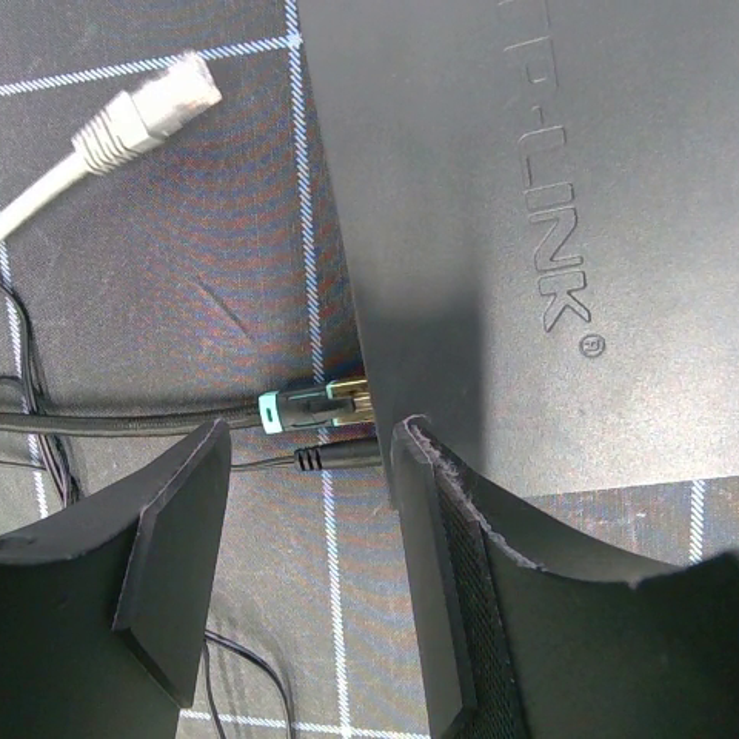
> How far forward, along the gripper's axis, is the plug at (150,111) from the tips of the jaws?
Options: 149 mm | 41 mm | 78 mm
78 mm
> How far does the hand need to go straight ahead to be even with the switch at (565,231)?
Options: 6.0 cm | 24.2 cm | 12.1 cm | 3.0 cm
3.0 cm
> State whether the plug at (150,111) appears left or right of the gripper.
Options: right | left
left
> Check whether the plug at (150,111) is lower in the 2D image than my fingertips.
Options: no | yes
no
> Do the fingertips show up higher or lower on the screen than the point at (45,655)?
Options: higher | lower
higher
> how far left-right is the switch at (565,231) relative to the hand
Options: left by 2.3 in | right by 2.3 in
right by 2.3 in
